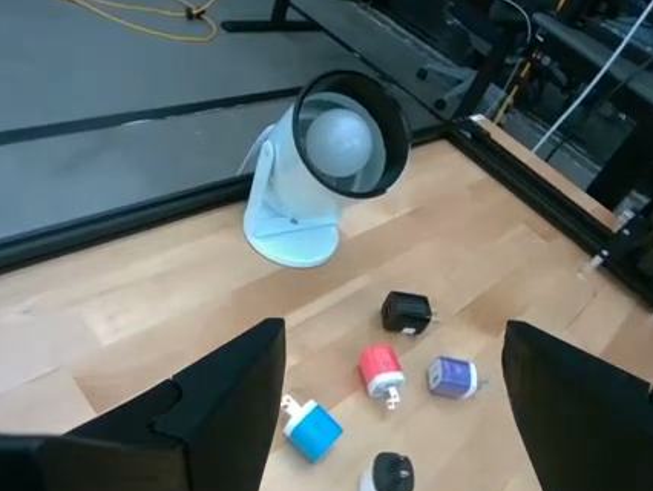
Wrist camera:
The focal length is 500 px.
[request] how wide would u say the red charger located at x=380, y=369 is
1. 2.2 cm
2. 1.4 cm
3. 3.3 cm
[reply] 3
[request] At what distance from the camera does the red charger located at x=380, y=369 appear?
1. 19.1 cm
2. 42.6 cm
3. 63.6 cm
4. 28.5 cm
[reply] 2
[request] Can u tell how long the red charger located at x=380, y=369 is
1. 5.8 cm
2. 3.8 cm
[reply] 1
